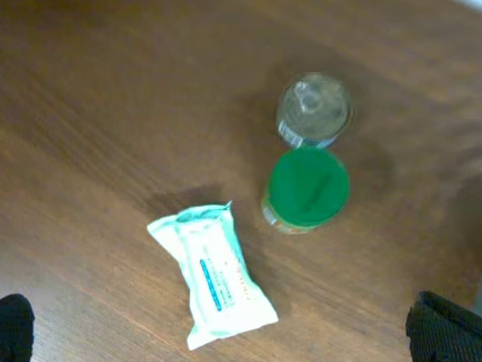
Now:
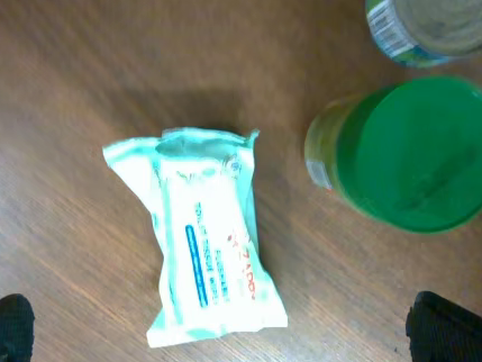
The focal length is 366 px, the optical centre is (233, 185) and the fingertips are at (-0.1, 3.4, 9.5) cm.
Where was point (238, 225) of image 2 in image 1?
[230, 255]
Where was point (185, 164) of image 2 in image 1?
[194, 225]
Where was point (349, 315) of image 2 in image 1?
[323, 311]
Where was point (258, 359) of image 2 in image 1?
[267, 356]
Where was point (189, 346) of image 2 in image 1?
[216, 353]
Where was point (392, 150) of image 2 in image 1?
[290, 184]
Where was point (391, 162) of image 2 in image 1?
[291, 190]
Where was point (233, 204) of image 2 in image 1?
[224, 242]
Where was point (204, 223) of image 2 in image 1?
[210, 257]
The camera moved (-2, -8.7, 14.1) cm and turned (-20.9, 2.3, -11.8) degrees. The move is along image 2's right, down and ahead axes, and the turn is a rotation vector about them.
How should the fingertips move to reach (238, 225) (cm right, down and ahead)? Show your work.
Same point in image 1: (230, 255)
Lens distortion: small
Without the rotation = (230, 255) rotated by (20.9, -2.3, 11.8) degrees = (215, 117)
Shift in y = 117 - 225 = -108 px
Pixels from centre = 117 - 185 = -68 px
Depth = (focal length · move down - pixels from centre · move ahead) / shift = (366 · (-8.7) - (-68) · 14.1) / (-108) = (-3184.2 - (-958.8)) / (-108) = -2225.4 / (-108) = 20.6 cm
Right of the camera = (x - centre x) · depth / focal length = (238 - 233) · 20.6 / 366 = 0.3 cm
Down from the camera = (y - centre y) · depth / focal length = (225 - 185) · 20.6 / 366 = 2.3 cm
From the fingertips = (right, down, depth) - fingertips = (0.3, 2.3, 20.6) - (-0.1, 3.4, 9.5) = (0.4, -1.1, 11.1) cm
If I closed now, would that point be between the fingertips? no
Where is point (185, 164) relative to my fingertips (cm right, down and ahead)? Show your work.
Same point in image 1: (194, 225)
Lens distortion: small
Without the rotation = (194, 225) rotated by (20.9, -2.3, 11.8) degrees = (184, 79)
Shift in y = 79 - 164 = -85 px
Pixels from centre = 79 - 185 = -106 px
Depth = (focal length · move down - pixels from centre · move ahead) / shift = (366 · (-8.7) - (-106) · 14.1) / (-85) = (-3184.2 - (-1494.6)) / (-85) = -1689.6 / (-85) = 19.9 cm
Right of the camera = (x - centre x) · depth / focal length = (185 - 233) · 19.9 / 366 = -2.6 cm
Down from the camera = (y - centre y) · depth / focal length = (164 - 185) · 19.9 / 366 = -1.1 cm
From the fingertips = (right, down, depth) - fingertips = (-2.6, -1.1, 19.9) - (-0.1, 3.4, 9.5) = (-2.5, -4.5, 10.4) cm
If I closed now, would that point be between the fingertips? no
